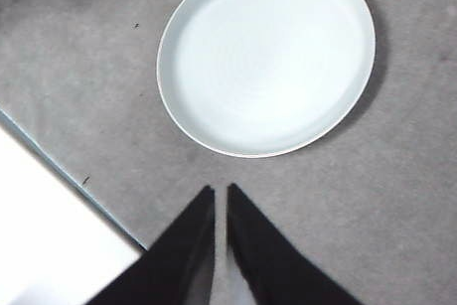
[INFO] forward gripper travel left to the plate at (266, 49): 271 millimeters.
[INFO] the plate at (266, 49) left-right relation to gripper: Right.
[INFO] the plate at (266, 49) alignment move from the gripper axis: 42 millimeters right, 34 millimeters down.
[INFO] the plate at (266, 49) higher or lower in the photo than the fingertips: Higher.
